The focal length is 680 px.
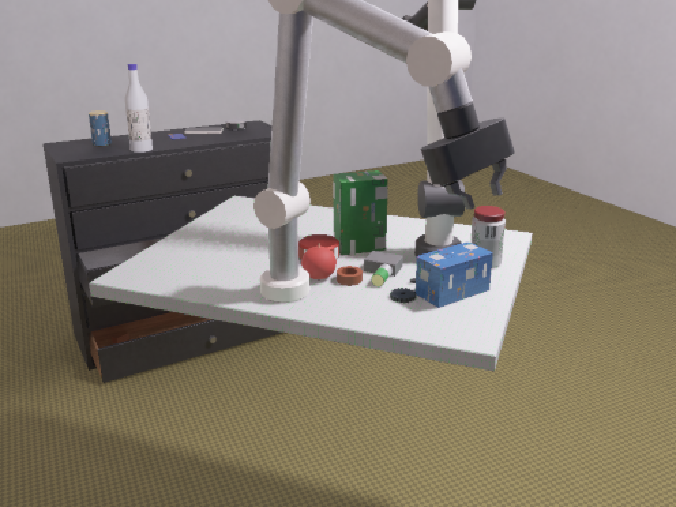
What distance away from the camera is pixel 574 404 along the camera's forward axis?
237.6 cm

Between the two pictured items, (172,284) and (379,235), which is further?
(379,235)

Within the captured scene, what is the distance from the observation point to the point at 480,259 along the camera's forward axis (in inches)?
47.62

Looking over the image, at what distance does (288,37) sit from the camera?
3.389 ft

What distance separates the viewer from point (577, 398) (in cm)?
240.5

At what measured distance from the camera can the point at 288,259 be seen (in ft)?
3.940

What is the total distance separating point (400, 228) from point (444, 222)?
0.721 feet

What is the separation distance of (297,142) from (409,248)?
427 millimetres

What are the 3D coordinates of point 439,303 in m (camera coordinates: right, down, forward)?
(0.179, 0.088, 1.187)

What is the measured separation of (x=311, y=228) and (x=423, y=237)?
283 mm

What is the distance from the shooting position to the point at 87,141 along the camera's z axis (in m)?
2.576

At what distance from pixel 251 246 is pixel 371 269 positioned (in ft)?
0.940

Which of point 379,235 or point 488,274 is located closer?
point 488,274

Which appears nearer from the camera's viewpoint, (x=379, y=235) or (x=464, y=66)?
(x=464, y=66)

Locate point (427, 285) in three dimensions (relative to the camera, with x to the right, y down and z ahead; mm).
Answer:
(160, 57, 1203)

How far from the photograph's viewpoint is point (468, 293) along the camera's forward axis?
4.008 ft

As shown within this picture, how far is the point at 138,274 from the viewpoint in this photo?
1328 millimetres

